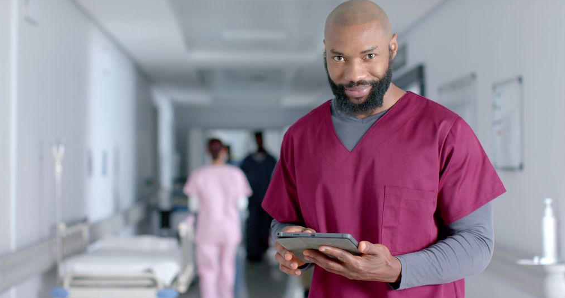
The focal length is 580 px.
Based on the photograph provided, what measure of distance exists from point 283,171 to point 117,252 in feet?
9.42

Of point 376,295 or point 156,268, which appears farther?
point 156,268

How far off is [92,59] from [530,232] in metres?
3.84

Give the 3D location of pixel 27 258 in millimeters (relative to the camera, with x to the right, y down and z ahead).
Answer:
(-1432, 614, 3274)

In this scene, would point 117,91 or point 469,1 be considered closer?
point 469,1

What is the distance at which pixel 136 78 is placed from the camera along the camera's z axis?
24.8 ft

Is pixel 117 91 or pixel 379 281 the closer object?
pixel 379 281

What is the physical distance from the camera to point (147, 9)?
15.7 ft

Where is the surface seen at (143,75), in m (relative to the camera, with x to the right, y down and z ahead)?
(-1.96, -1.04, 8.24)

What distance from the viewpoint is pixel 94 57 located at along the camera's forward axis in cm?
522

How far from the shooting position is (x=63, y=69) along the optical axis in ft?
14.0

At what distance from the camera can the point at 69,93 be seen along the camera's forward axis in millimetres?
4417

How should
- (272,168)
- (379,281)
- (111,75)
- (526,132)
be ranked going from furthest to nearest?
(272,168)
(111,75)
(526,132)
(379,281)

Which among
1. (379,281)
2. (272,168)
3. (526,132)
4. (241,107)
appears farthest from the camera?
(241,107)

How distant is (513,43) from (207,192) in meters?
2.64

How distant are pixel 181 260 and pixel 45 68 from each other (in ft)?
5.13

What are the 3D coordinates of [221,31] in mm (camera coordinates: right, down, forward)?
(-705, -1350, 6678)

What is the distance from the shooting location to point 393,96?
1382 mm

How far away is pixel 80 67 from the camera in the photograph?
476cm

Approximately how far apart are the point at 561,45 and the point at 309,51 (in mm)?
5190

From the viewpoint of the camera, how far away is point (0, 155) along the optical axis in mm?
3124

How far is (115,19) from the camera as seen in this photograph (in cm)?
512

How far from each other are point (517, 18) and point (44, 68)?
291 cm
